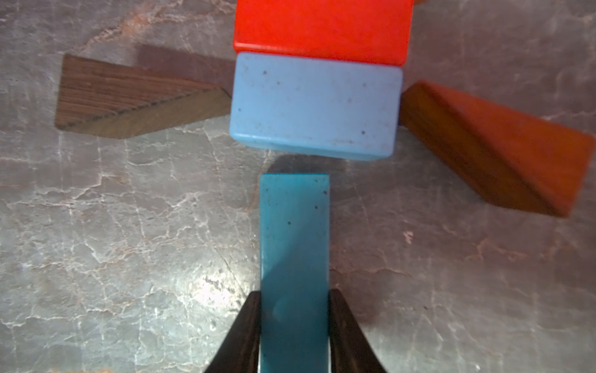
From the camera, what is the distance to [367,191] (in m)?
0.103

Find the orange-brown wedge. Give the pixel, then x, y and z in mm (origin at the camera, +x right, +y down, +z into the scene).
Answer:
(497, 147), at (65, -12, 73)

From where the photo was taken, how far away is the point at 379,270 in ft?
0.345

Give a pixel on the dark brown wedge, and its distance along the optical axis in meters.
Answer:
[136,100], 0.075 meters

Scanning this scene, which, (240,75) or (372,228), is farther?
(372,228)

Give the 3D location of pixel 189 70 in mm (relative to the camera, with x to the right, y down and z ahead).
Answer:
(-53, -53, 103)

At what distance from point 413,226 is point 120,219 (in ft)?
0.473

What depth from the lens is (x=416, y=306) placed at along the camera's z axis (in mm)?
106

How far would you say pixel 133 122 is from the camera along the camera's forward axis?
0.087 metres

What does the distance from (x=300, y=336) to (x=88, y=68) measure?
0.414 feet

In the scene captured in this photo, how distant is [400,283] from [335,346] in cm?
4.3

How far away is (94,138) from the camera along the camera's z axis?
0.106 meters

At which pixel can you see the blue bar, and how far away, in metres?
(294, 227), 0.093 metres

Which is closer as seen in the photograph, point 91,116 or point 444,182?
point 91,116

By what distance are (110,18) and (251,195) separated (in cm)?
10.9

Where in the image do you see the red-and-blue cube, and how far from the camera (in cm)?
[315,103], 7.4 cm

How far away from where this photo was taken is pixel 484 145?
74 millimetres

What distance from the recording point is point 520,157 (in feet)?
0.237

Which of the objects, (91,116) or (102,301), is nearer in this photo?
(91,116)

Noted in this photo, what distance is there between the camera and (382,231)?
10.4cm

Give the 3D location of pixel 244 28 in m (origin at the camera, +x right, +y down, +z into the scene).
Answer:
(-0.019, -0.051, 0.073)
